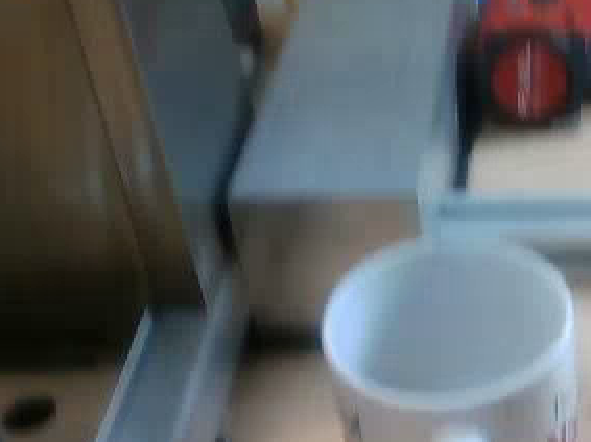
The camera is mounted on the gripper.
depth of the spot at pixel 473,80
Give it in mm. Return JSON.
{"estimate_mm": 650}
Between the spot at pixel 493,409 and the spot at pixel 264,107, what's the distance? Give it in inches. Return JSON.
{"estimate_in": 8.8}
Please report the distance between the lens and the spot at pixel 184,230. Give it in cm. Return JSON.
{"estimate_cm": 47.7}
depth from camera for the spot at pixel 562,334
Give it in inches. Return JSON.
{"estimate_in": 15.3}
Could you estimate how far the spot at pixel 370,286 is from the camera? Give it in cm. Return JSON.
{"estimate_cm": 43.2}
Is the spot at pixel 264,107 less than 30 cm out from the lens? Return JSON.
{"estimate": false}
